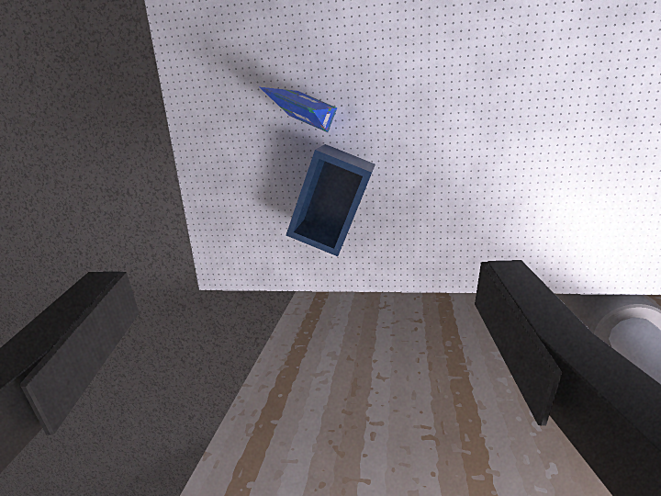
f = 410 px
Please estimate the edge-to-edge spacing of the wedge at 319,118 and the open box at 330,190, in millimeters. ~14 millimetres
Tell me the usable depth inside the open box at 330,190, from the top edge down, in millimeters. ~58 millimetres
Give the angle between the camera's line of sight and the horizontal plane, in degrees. ~68 deg
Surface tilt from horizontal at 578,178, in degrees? ~0 deg
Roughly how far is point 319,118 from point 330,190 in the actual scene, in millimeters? ~133 millimetres
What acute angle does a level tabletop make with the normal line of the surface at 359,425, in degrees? ~0 deg
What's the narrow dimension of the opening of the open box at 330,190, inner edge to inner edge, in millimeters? ~54 millimetres
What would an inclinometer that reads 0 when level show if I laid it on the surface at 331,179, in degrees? ~0 deg
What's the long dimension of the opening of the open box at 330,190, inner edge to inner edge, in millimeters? ~95 millimetres
